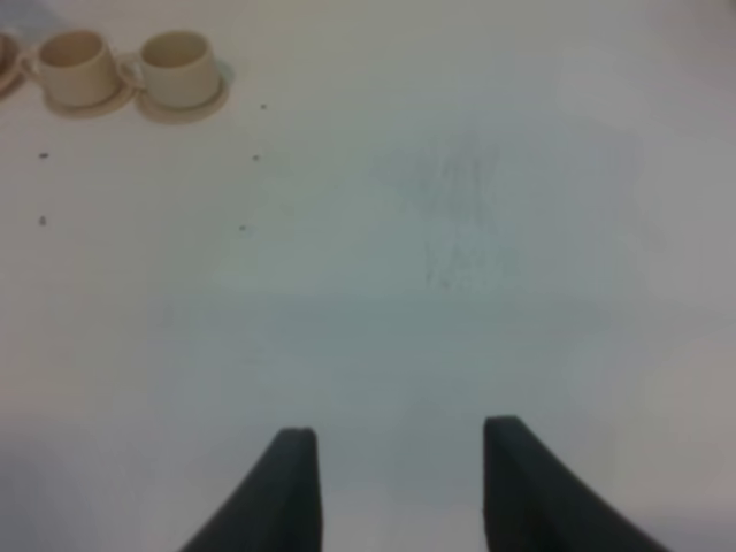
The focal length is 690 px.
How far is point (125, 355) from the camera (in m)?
0.383
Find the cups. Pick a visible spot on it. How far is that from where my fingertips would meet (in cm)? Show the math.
Where the fingertips would meet: at (392, 458), depth ≈ 12.0 cm
Cups: at (78, 66), depth ≈ 49.3 cm
Ahead = object depth − fingertip depth = 49.3 − 12.0 = 37.3 cm
Right of the fingertips ≈ -20.7 cm
Down from the fingertips ≈ -18.2 cm
Straight-line distance = √(ahead² + right² + down²) = √(37.3² + (-20.7)² + (-18.2)²) = 46.4 cm
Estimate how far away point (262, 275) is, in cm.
41.7
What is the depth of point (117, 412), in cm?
36.1
